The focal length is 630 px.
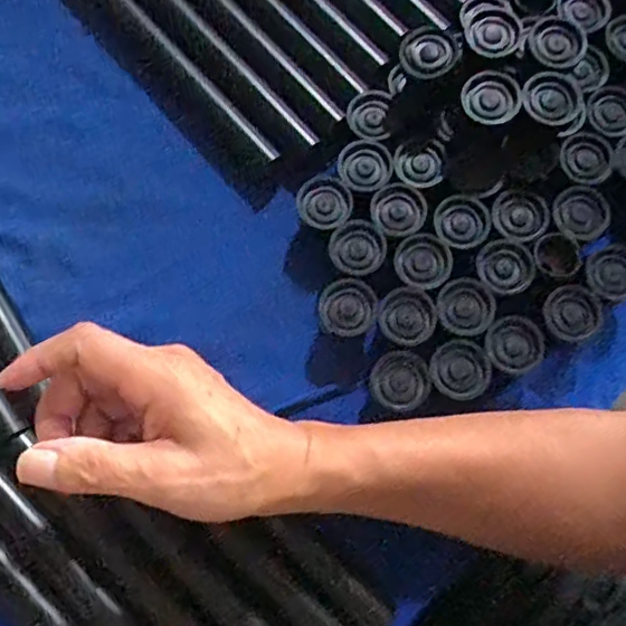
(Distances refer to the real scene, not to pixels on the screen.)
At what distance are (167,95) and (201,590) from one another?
12.61 inches

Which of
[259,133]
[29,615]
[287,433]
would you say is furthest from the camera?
[259,133]

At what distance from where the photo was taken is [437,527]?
34.4cm

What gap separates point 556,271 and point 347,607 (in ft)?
0.758

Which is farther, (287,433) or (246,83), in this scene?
(246,83)

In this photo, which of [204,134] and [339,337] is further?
[204,134]

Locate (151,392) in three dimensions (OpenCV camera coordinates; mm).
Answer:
(-72, 36, 279)

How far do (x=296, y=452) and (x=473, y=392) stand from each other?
118 millimetres

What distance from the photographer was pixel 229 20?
434mm

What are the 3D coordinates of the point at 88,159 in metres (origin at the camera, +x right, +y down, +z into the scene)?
(-0.157, -0.107, 0.438)

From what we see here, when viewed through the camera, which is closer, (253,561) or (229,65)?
(253,561)

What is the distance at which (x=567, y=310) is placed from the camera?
0.375 m

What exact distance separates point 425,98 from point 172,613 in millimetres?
339

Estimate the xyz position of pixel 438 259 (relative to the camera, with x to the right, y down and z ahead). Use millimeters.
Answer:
(76, -32, 381)

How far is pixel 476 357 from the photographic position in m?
0.370

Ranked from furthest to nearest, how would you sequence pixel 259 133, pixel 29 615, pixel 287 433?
pixel 259 133, pixel 29 615, pixel 287 433

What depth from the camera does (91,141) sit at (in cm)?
43.9

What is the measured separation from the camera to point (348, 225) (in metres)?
0.389

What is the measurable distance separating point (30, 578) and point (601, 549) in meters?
0.315

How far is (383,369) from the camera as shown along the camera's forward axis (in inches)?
14.56

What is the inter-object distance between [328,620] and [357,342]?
0.520 ft

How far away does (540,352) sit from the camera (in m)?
0.369

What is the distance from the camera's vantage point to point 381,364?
1.214ft
